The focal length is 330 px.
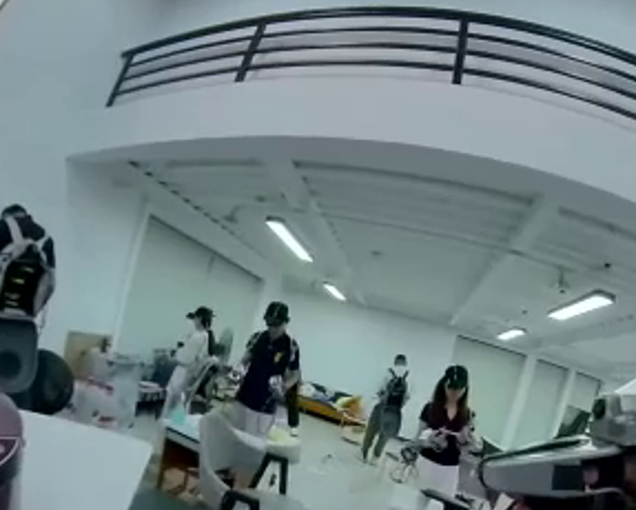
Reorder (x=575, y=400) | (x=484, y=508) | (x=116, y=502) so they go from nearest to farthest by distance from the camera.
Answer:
1. (x=116, y=502)
2. (x=484, y=508)
3. (x=575, y=400)

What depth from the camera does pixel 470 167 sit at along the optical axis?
1898mm

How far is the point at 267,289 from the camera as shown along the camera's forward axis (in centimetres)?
496.0

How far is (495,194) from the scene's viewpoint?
95.26 inches

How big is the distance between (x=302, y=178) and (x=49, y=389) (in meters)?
2.600

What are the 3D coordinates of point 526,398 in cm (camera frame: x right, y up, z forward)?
(329.9, -197.0, 445.8)

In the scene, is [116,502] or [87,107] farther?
[87,107]

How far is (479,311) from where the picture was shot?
4.597 metres

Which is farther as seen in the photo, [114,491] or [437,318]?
[437,318]

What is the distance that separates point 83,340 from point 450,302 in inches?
183.96

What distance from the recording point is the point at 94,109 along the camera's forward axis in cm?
309.5

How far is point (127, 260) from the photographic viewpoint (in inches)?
144.26

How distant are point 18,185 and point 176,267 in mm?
2364

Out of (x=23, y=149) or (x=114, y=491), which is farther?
(x=23, y=149)

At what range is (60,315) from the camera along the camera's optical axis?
2.843 metres

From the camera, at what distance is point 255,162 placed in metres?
3.049

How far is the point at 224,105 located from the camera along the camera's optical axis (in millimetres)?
2334

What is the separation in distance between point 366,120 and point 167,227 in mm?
3260

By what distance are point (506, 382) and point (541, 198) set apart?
3.622 metres

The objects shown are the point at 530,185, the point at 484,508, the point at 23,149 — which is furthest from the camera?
the point at 484,508

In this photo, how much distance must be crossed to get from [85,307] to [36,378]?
1488 mm

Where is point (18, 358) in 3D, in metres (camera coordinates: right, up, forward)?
(-1.735, -0.456, 1.465)

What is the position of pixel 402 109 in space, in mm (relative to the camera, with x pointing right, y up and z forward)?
(467, 833, 1957)
